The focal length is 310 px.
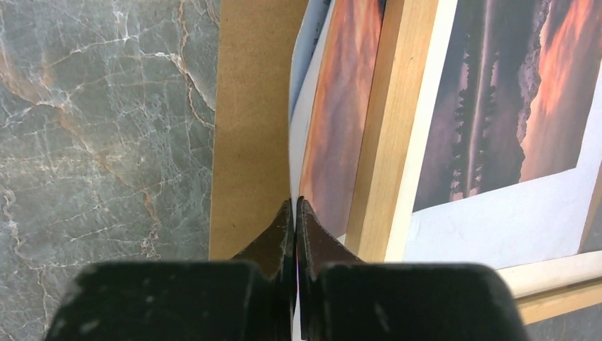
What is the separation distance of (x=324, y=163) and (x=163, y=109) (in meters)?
0.084

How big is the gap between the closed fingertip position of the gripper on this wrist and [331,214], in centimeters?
3.7

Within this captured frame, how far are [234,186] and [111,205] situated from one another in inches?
2.31

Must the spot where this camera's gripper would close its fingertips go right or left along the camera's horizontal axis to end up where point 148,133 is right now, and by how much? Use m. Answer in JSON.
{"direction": "left", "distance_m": 0.069}

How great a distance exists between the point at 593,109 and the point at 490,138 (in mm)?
118

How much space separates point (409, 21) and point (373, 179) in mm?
82

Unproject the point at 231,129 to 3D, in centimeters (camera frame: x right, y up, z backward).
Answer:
(-3.4, 2.1, -15.5)

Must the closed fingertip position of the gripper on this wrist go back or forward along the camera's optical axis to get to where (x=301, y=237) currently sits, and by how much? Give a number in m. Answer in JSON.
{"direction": "back", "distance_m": 0.053}

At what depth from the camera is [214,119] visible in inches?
5.96

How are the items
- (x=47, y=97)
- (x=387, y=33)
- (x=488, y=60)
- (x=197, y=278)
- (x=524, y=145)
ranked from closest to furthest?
(x=197, y=278) → (x=47, y=97) → (x=387, y=33) → (x=488, y=60) → (x=524, y=145)

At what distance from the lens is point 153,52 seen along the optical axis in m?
0.135

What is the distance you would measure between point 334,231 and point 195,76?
0.115 m

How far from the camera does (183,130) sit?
0.485ft

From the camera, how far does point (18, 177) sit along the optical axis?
0.424 ft

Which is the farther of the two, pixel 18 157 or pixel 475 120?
pixel 475 120

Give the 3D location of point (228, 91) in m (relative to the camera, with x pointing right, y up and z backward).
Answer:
(-0.035, 0.039, -0.149)

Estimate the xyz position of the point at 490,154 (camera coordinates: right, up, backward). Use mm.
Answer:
(139, 12, -223)

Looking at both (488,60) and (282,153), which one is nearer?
(282,153)

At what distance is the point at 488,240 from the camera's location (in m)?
0.252

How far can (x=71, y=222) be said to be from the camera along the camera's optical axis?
0.141 m

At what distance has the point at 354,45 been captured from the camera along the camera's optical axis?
0.157 metres

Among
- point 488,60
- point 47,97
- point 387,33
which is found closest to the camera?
point 47,97

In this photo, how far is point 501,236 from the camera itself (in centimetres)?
25.9

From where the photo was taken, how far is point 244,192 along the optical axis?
0.167m

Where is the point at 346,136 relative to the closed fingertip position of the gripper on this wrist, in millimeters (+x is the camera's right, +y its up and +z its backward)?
(27, 36, -19)

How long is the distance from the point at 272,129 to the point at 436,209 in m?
0.135
